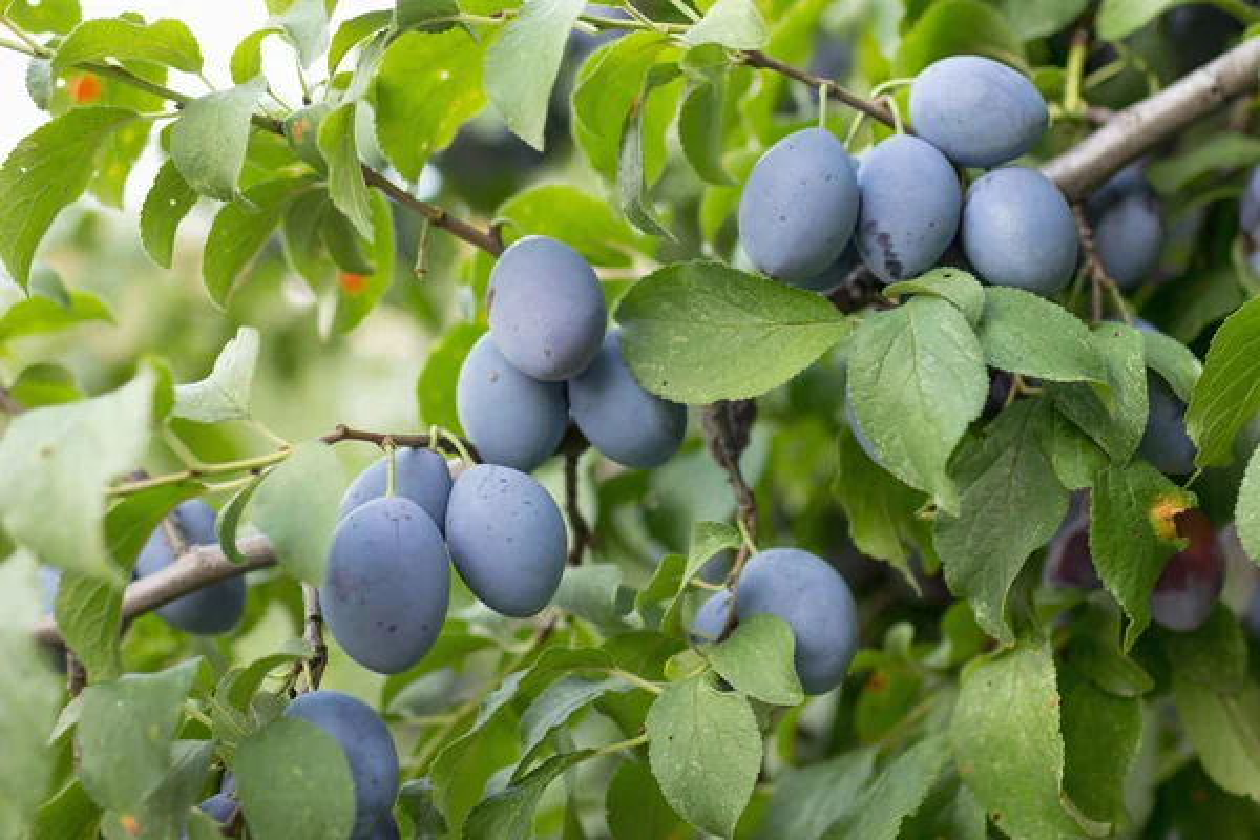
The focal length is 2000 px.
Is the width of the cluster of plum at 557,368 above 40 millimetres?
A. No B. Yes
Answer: B
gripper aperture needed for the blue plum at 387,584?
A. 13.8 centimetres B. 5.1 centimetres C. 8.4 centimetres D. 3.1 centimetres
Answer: D
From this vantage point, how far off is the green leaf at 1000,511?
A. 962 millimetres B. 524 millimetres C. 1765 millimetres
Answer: B
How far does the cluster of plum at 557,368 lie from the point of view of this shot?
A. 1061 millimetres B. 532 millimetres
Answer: B
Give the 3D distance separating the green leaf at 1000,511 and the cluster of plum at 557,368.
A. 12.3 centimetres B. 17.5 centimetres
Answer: A
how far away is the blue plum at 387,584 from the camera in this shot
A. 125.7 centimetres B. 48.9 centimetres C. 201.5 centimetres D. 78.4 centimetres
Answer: B
